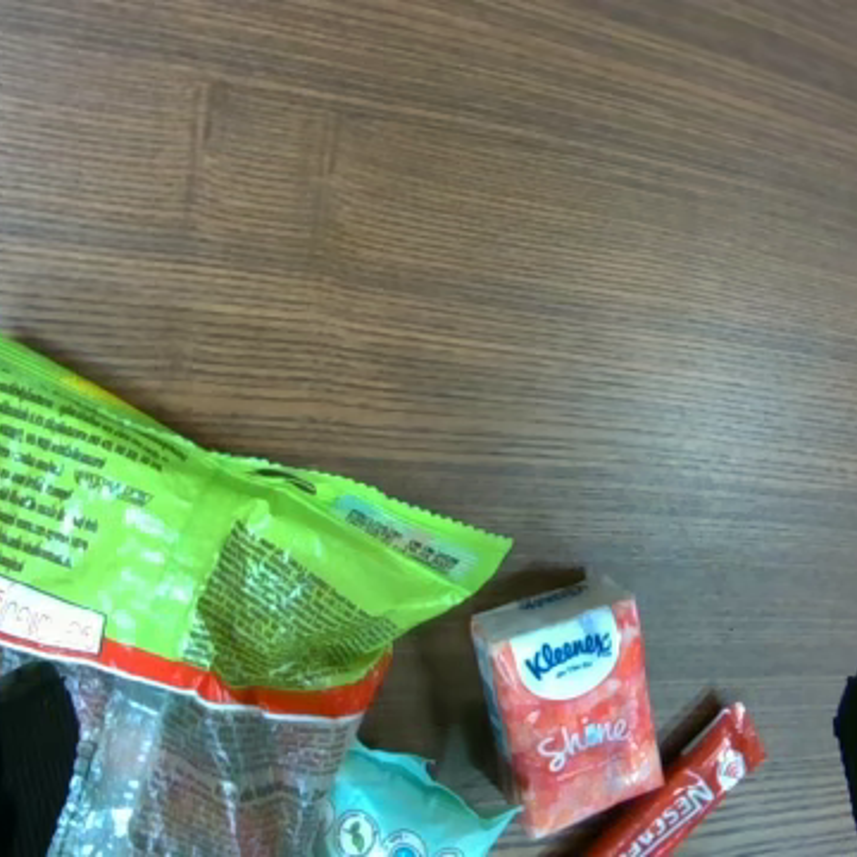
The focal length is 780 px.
[request] Which would a vertical shutter slit moving right-to-left across the frame expose first, the green packet at (213, 572) or the teal packet at (398, 817)?
[reply] the teal packet
[request] Which way would a fan aimed from the teal packet at (398, 817) at the green packet at (213, 572) push the air, left or right as seen by the camera?
[reply] left
